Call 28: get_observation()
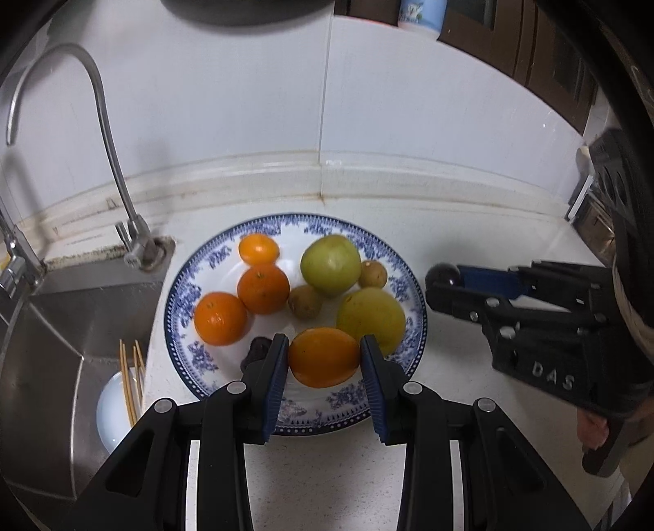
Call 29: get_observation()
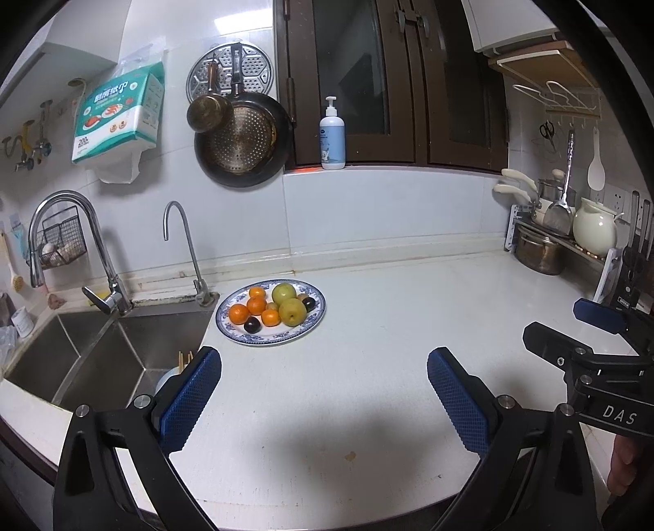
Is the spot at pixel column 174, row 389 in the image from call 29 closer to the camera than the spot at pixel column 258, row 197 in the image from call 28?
yep
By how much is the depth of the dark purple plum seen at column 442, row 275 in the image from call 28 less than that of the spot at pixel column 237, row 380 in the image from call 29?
7 inches
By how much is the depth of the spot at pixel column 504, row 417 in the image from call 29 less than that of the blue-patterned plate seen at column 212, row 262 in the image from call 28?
6 inches
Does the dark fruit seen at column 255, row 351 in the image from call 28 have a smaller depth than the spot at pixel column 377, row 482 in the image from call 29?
yep
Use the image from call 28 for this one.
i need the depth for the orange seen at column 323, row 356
roughly 4 inches
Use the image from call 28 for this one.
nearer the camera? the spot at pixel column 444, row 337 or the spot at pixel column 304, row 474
the spot at pixel column 304, row 474
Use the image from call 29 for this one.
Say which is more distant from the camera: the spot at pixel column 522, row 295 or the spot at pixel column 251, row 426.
the spot at pixel column 522, row 295
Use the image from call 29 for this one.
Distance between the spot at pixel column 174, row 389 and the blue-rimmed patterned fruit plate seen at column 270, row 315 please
roughly 14 inches
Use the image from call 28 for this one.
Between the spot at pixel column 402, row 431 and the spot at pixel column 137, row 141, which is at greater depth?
the spot at pixel column 137, row 141
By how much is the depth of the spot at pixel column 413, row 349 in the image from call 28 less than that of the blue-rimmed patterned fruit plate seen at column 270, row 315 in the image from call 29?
10 inches
